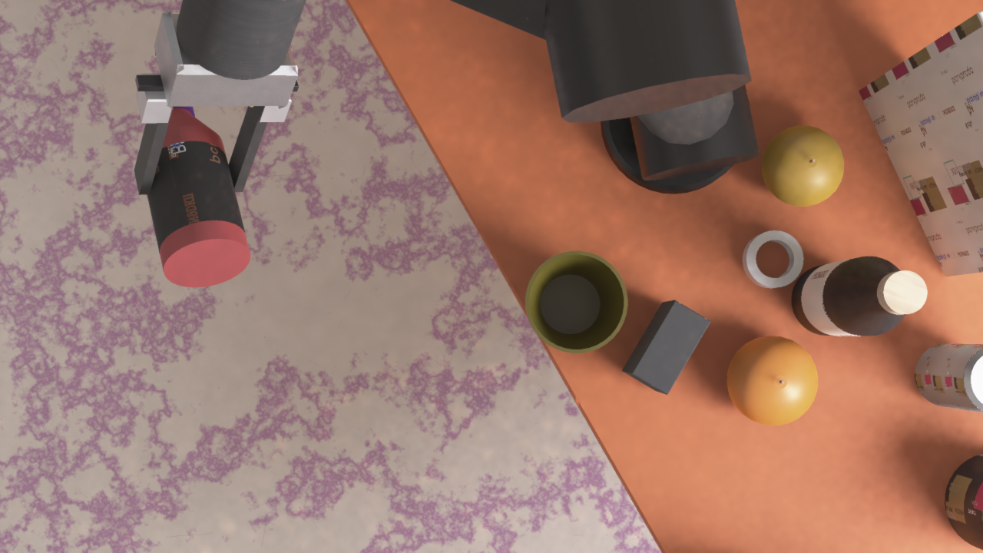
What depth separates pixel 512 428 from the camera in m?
2.118

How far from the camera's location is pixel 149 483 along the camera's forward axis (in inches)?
83.24

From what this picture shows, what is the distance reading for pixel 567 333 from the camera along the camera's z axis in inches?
47.85

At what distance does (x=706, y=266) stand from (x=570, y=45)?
0.578 m

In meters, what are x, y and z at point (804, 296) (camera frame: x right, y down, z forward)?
(0.253, 0.016, 1.170)

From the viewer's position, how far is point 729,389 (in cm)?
117.9

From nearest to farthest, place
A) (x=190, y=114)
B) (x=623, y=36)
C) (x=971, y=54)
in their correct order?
(x=623, y=36) → (x=971, y=54) → (x=190, y=114)

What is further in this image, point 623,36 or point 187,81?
point 187,81

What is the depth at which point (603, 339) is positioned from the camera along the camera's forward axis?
1.135 metres

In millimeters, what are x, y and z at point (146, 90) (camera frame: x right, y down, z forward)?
(-218, -117, 910)

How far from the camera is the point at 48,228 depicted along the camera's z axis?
6.984 feet

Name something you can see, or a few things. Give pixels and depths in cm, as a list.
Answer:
- cup (576,302): 121.6 cm
- box (666,346): 113.3 cm

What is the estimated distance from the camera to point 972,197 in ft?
3.542

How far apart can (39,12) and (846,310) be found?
1483 millimetres

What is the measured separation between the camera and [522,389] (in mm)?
2121

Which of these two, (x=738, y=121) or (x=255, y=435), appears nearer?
(x=738, y=121)

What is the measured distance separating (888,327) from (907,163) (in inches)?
7.12

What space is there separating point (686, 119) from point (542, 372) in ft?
3.993
